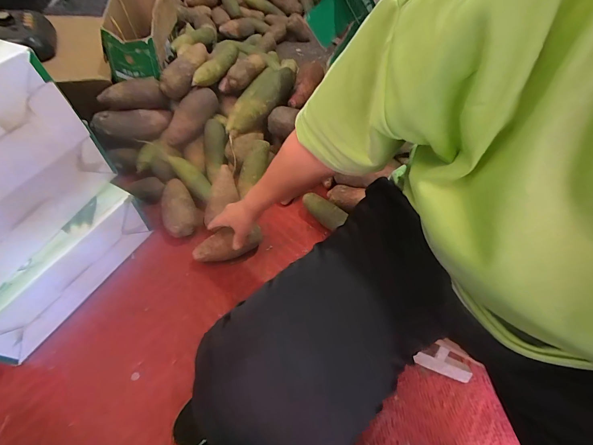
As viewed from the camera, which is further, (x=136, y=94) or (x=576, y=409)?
(x=136, y=94)

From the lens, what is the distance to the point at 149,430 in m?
0.522

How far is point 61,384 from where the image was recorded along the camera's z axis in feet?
1.781

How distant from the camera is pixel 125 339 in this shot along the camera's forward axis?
594 mm

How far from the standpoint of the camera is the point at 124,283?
2.148ft

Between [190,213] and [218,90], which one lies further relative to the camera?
[218,90]

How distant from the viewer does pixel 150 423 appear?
0.527 metres

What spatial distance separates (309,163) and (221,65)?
0.560 meters

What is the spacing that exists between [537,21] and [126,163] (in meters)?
0.882

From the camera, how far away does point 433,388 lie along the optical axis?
1.861ft

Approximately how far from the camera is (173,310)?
2.085 feet

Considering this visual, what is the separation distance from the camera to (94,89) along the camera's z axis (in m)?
0.752

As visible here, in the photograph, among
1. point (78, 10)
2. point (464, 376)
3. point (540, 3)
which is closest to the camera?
point (540, 3)

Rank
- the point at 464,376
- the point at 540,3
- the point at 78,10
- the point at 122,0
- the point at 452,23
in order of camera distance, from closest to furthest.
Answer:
1. the point at 540,3
2. the point at 452,23
3. the point at 464,376
4. the point at 122,0
5. the point at 78,10

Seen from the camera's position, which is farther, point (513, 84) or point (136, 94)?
point (136, 94)

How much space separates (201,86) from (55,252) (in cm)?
50.7

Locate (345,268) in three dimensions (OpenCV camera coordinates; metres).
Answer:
(0.040, 0.037, 0.236)

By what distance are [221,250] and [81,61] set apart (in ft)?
2.218

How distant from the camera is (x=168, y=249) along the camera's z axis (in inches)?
27.68

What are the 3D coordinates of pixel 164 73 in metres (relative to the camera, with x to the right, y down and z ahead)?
(-0.328, -0.369, 0.728)

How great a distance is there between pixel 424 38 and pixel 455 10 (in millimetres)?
21

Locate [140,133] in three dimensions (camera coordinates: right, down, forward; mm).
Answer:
(-414, -236, 780)

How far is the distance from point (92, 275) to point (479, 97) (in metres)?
0.723
